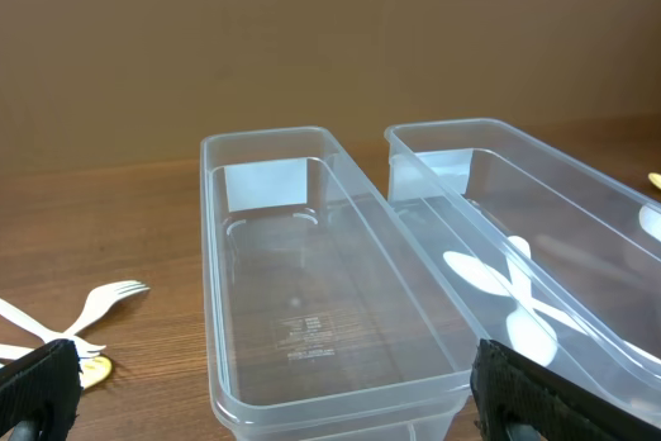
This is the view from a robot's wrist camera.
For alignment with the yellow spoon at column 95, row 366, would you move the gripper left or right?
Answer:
The answer is left.
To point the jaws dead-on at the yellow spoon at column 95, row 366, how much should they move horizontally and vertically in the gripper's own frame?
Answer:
It's 5.1 in left and 6.1 in down in the gripper's frame.
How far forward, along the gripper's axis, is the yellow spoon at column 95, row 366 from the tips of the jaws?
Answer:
Around 5.6 in forward.
